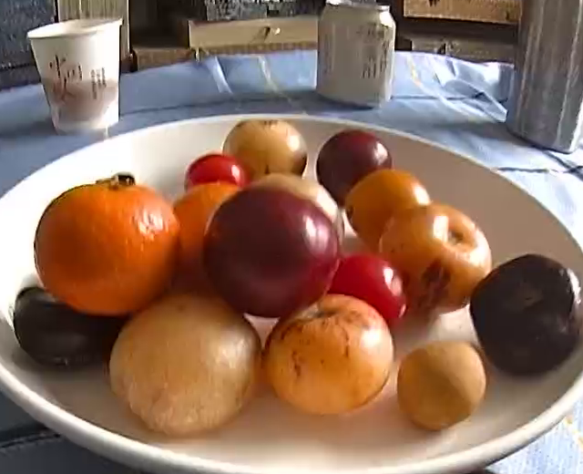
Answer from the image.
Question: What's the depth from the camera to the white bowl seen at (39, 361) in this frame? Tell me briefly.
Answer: Depth: 16.0 cm.

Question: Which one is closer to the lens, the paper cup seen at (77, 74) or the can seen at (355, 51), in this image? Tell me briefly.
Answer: I'd say the paper cup.

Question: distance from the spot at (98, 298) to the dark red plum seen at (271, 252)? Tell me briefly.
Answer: They're about 5.0 cm apart.

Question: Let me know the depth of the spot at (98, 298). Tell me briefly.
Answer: The depth is 15.0 cm.

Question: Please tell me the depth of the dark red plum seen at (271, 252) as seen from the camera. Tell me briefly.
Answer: 15.2 cm or so.

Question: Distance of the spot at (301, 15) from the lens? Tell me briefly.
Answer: About 129.9 cm from the camera.

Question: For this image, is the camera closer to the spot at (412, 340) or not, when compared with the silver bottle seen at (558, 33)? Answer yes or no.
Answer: Yes

